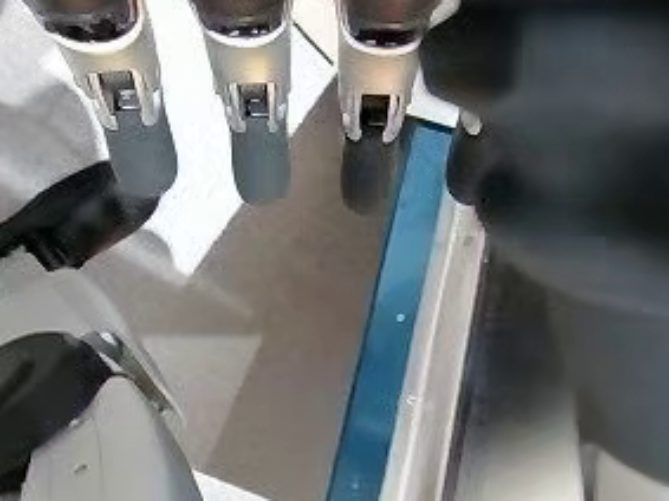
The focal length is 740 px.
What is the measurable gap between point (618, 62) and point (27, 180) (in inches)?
25.97

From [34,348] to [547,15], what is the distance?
11.82 inches

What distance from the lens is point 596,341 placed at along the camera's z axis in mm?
80

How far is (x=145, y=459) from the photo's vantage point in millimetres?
265

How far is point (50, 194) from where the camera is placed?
2.102 feet

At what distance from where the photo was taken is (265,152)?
0.185m

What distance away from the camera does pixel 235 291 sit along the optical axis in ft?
2.370

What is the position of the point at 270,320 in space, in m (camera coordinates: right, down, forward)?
(-0.065, 0.072, 0.742)

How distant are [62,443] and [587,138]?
265 millimetres

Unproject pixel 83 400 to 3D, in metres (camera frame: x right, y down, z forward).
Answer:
(-0.104, 0.063, 0.300)

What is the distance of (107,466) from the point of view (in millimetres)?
259

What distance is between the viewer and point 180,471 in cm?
27.1

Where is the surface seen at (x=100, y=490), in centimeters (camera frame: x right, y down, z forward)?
(-8.1, 8.3, 24.7)

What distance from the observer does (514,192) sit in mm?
73

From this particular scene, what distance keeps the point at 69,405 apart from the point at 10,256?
0.356 m

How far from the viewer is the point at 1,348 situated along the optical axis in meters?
0.331
